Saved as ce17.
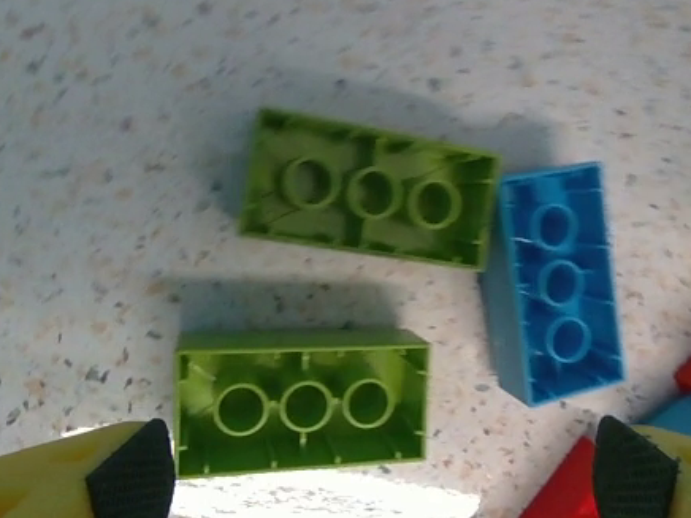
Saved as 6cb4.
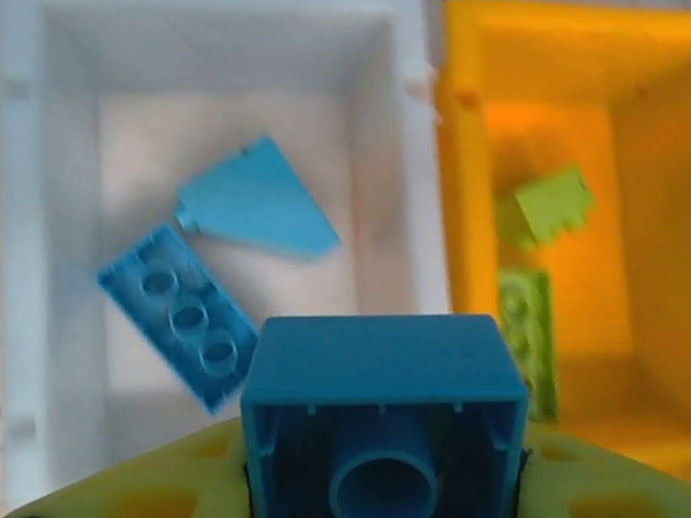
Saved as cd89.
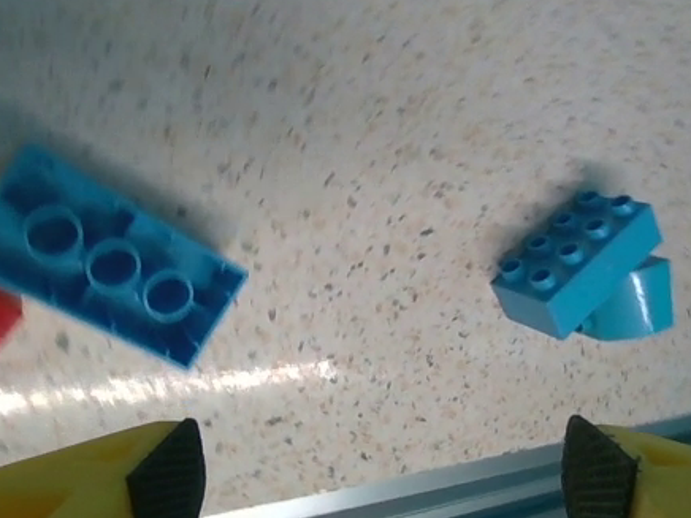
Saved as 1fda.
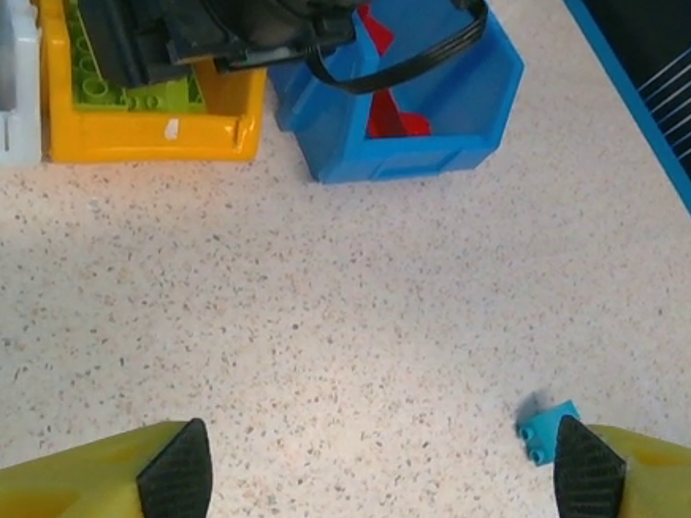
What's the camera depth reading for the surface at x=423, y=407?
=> 40.5 centimetres.
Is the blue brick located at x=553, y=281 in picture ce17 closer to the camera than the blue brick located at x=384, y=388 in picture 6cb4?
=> No.
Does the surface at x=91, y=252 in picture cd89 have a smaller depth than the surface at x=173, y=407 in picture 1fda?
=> Yes.
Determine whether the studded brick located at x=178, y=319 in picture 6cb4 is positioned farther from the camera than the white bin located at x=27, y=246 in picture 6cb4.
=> Yes.
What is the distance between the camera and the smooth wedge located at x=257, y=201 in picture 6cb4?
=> 21.8 centimetres.
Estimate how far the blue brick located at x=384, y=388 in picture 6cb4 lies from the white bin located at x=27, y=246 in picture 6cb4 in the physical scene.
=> 12.9 centimetres.
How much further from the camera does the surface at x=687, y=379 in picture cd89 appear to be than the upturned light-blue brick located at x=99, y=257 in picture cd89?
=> 16.6 centimetres.
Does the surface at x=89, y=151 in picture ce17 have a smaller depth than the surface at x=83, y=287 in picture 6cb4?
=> Yes.
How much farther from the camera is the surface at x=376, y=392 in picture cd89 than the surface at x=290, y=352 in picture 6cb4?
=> 15.3 centimetres.
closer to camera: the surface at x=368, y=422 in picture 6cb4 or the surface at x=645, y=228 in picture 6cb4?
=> The surface at x=368, y=422 in picture 6cb4.
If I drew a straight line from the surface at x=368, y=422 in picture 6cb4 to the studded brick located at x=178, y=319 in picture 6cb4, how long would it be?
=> 15.8 centimetres.
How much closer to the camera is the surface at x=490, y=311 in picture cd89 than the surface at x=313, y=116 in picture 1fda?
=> 17.8 centimetres.
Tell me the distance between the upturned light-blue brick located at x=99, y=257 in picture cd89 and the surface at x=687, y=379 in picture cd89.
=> 30.3 centimetres.
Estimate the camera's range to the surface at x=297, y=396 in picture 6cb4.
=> 6.9 centimetres.
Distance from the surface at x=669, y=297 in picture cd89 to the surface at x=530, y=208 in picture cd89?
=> 7.1 centimetres.
